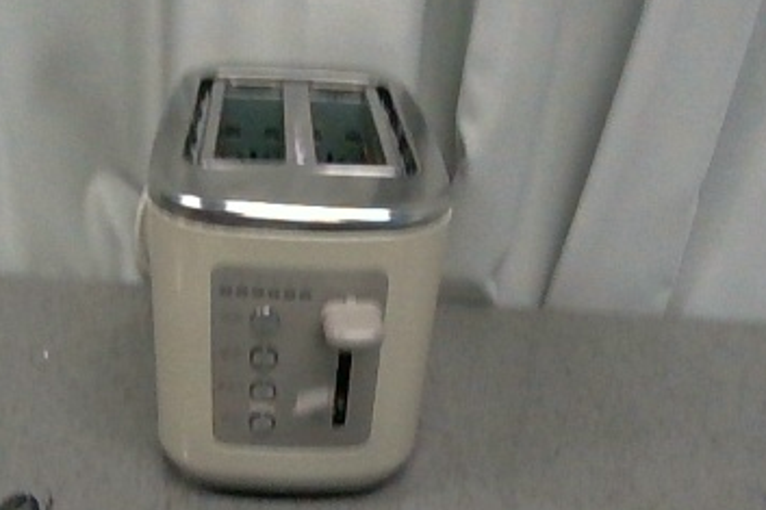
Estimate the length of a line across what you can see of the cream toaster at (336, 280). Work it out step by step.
Physical size ≈ 14.2 cm
Endpoints: (151, 275), (437, 283)
Size in pixels = √((437 - 151)² + (283 - 275)²) = 286 px
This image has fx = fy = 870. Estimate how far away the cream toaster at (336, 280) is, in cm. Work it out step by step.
Distance from the camera = focal length · physical size / size in pixels = 870 · 14.2 / 286 = 43.2 cm
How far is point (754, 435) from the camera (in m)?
0.587
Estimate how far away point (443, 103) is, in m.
0.639
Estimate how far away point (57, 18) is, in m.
0.600
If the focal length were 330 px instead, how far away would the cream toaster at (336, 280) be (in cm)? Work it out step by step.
Distance from the camera = focal length · physical size / size in pixels = 330 · 14.2 / 286 = 16.4 cm
